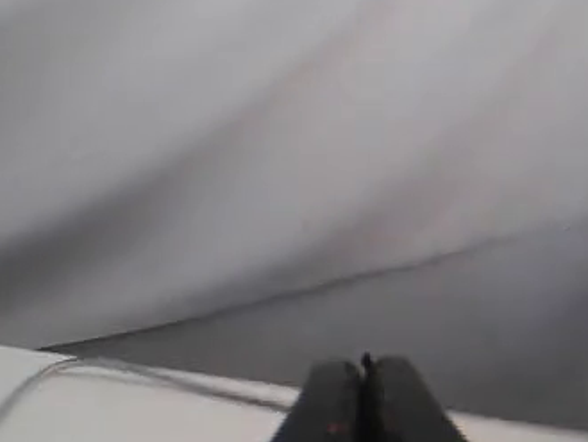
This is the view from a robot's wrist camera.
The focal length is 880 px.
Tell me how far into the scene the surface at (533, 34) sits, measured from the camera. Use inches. Maybe 38.1 in.
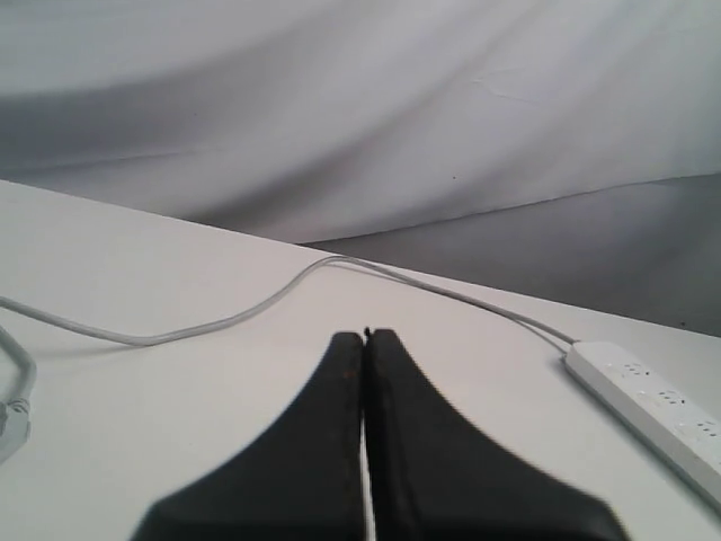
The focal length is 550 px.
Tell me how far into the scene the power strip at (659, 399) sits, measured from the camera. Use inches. Maybe 20.5 in.
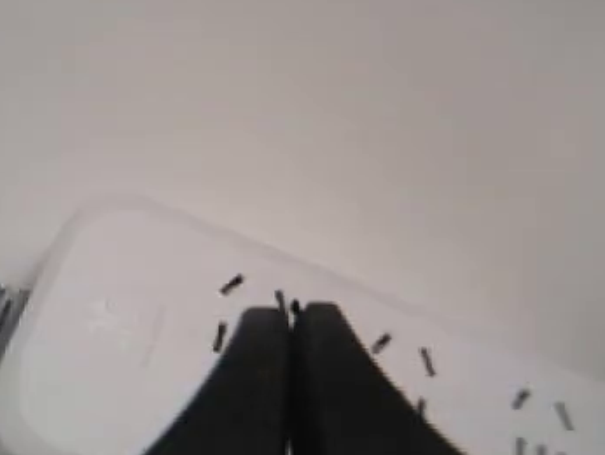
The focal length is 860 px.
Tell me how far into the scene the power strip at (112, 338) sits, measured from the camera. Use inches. Maybe 8.3 in.
